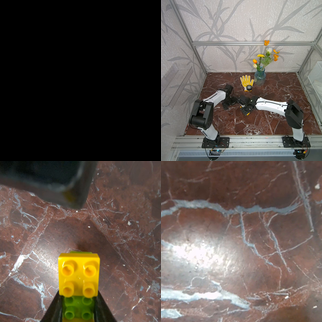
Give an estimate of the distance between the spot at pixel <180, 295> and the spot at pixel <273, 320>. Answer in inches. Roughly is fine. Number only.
3
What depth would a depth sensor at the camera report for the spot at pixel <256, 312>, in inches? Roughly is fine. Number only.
5
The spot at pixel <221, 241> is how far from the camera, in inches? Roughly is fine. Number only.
4
